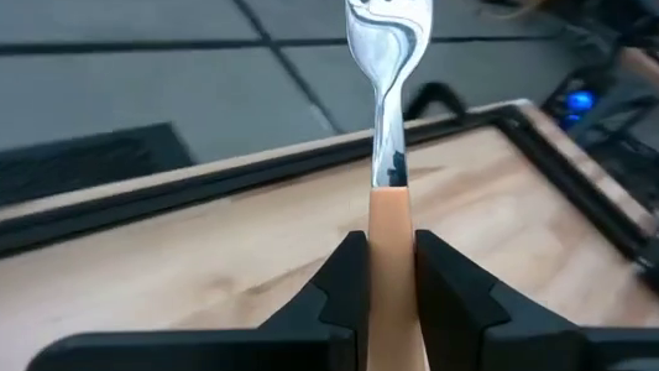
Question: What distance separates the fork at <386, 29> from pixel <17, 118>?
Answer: It comes to 160.7 centimeters.

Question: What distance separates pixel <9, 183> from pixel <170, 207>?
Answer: It comes to 41.0 centimeters.

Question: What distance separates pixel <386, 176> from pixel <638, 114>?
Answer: It comes to 308.7 centimeters.

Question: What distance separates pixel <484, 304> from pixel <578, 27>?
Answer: It comes to 519.7 centimeters.

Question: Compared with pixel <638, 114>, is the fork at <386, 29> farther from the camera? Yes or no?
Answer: No

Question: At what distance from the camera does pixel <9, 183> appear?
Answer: Its depth is about 61.0 centimeters.

